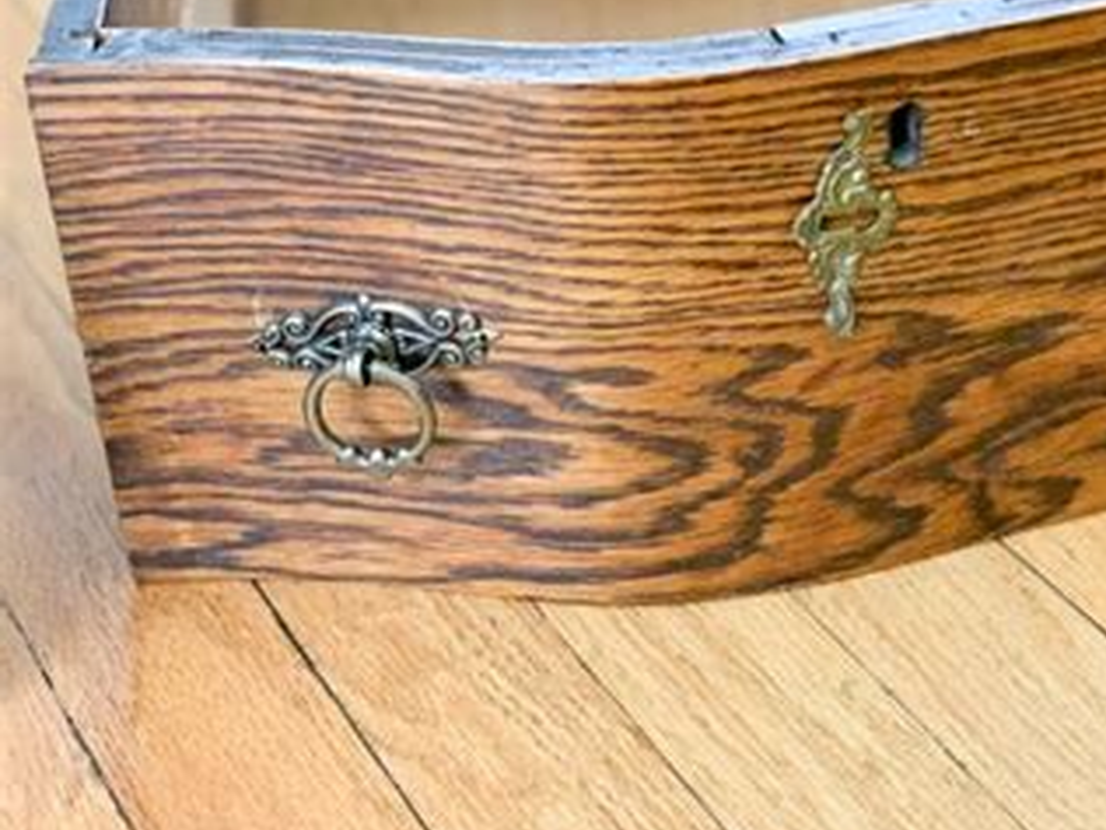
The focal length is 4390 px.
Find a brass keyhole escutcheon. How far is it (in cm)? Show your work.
Pixel: (845, 222)
Endpoints: (831, 330), (859, 113)
Size in the image = sqrt((859 - 831)**2 + (330 - 113)**2) = 219 px
Physical size ~ 6.6 cm
Depth = focal length * physical size / size in the image = 4390 * 6.6 / 219 = 132.3 cm
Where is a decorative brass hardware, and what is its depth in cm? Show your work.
Pixel: (372, 362)
Endpoints: (267, 358), (488, 355)
Size in the image = sqrt((488 - 267)**2 + (358 - 355)**2) = 221 px
Physical size ~ 6.7 cm
Depth = focal length * physical size / size in the image = 4390 * 6.7 / 221 = 133.1 cm
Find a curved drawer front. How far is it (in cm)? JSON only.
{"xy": [722, 281], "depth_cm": 133.4}
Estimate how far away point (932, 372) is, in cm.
137.7
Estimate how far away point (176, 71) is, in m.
1.303
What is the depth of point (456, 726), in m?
1.360
